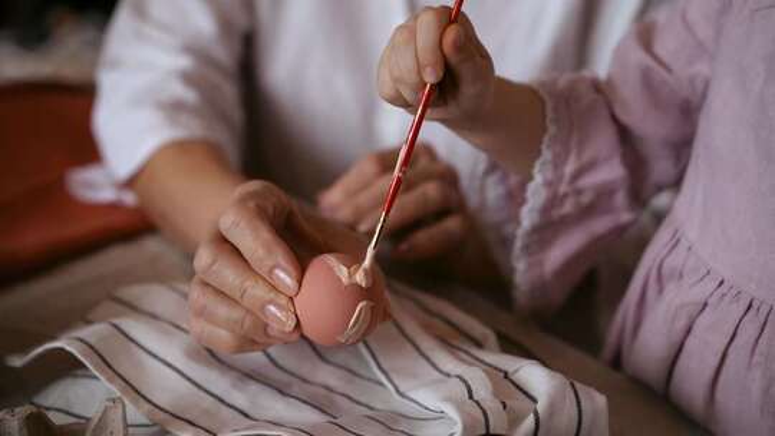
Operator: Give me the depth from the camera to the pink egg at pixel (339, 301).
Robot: Approx. 55.2 cm
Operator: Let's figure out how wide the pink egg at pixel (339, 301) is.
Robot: Approx. 4.4 cm
